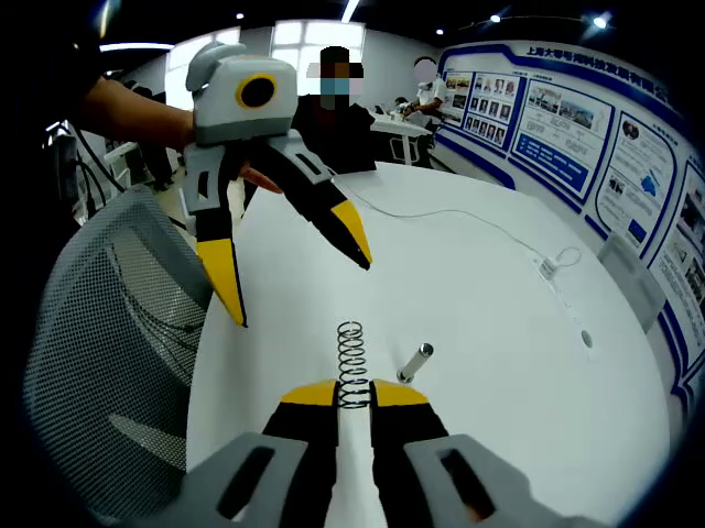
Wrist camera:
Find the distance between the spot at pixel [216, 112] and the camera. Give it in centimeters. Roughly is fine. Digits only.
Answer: 10
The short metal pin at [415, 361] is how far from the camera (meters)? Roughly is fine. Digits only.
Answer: 0.18
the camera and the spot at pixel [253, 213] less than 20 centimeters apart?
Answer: no
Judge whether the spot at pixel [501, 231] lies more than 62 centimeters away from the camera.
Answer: no
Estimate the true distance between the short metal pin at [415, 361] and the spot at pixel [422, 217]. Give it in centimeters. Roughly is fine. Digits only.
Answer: 34
